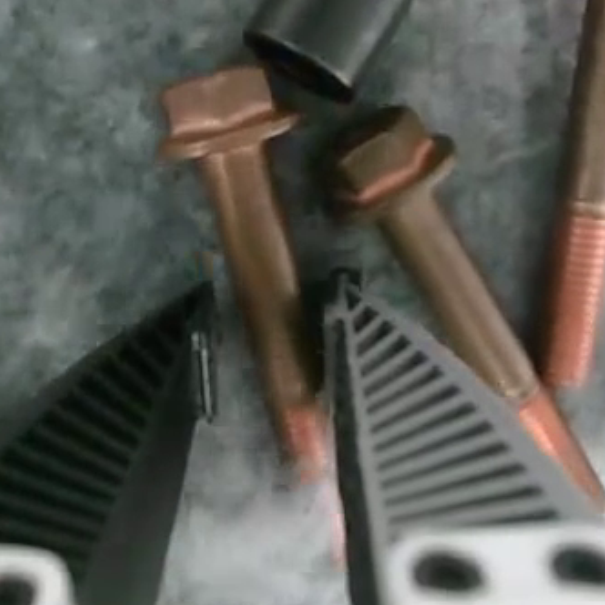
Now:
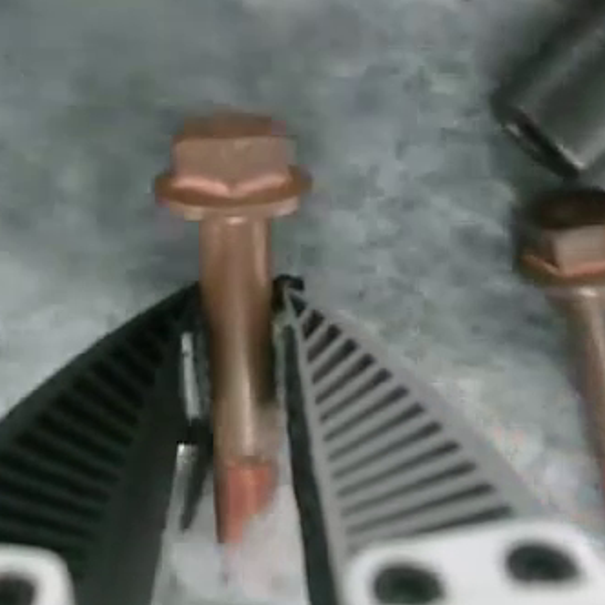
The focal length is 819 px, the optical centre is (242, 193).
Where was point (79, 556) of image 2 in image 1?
on the gripper
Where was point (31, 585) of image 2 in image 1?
on the gripper
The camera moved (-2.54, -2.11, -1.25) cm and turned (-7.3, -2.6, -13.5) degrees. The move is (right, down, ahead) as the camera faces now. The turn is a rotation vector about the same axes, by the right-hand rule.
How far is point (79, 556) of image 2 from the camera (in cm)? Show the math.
Match in image 1: it moves with the camera, so can't triangulate
Depth by eye ≈ 8.0 cm
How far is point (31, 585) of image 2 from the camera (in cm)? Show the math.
Match in image 1: it moves with the camera, so can't triangulate
Depth by eye ≈ 7.1 cm
